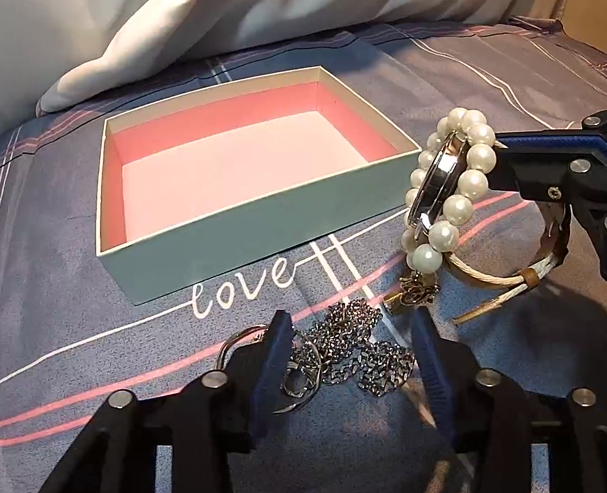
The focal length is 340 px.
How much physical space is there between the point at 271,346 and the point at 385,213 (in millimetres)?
155

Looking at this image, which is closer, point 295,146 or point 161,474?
point 161,474

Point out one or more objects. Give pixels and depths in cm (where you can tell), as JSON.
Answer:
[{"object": "pearl bracelet", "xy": [461, 189]}, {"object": "teal box", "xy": [266, 238], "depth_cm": 19.4}, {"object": "silver chain", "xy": [364, 353]}]

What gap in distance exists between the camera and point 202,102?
0.259 meters

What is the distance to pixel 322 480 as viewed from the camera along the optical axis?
124mm

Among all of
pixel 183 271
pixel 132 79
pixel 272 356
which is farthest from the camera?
pixel 132 79

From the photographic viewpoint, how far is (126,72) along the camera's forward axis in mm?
296

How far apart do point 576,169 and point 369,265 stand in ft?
0.464

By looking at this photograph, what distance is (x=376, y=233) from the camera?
0.716ft

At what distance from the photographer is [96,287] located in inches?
7.48

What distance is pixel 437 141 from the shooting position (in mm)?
119

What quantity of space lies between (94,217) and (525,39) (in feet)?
2.617

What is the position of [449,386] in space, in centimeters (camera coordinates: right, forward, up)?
(3.5, 7.2, -3.5)

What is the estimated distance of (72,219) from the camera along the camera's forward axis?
229 millimetres

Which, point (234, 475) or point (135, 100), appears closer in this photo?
point (234, 475)

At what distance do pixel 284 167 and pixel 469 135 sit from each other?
180 millimetres

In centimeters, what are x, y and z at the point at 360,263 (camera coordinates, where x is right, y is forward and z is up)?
(3.5, 20.5, -1.1)

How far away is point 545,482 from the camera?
0.100 meters
